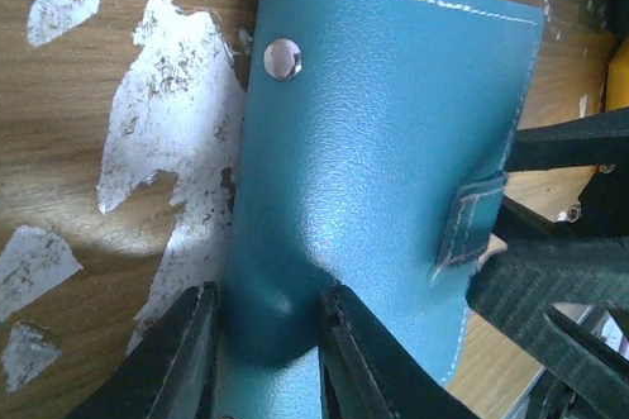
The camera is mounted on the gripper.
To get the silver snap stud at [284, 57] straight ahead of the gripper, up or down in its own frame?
Move up.
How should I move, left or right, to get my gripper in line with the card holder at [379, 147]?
Should be right.
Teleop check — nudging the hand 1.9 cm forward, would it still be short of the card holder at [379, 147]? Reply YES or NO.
NO.
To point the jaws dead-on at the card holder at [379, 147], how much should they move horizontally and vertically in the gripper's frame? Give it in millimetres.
The gripper should go 20 mm to the right and 32 mm up.
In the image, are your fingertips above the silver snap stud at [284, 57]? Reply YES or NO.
NO.
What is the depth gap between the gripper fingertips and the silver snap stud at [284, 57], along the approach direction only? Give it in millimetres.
Still 5 mm.
